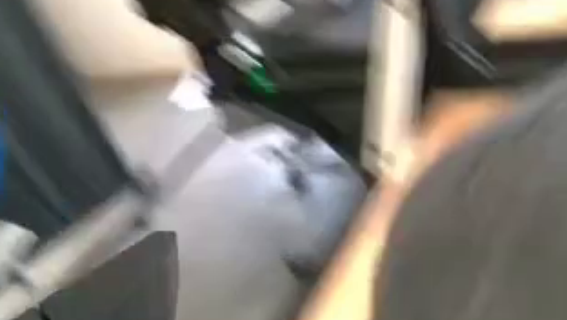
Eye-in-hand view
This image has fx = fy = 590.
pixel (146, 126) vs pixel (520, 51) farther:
Pixel (146, 126).
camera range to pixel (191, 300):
1.66 m.
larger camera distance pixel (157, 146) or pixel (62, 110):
Pixel (157, 146).
